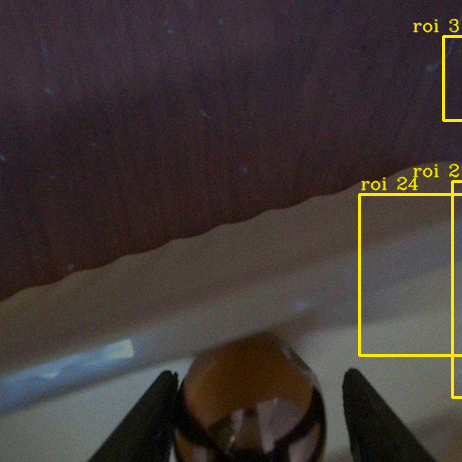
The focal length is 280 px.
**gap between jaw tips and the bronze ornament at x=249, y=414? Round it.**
0.03m

